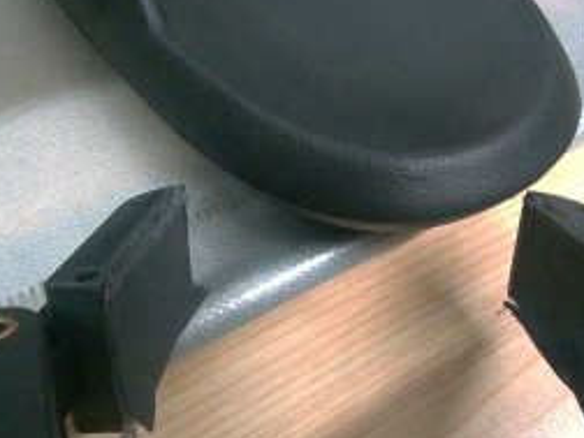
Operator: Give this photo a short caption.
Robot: Rounded black object between gripper fingers
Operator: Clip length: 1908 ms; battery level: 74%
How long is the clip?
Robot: The clip is 1908 ms long.
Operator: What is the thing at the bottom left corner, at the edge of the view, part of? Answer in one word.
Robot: Gripper
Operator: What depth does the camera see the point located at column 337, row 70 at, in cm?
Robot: 8 centimetres
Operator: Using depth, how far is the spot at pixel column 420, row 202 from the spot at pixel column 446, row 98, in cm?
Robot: 2 centimetres
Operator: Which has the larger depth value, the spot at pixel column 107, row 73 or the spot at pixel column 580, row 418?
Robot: the spot at pixel column 107, row 73
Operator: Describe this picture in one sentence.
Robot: A rounded black object with a textured rim rests on a grey sheet over a pale wooden surface, with dark gripper fingers at the left and right edges.
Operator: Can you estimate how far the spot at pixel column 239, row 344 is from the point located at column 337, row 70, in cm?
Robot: 6 centimetres
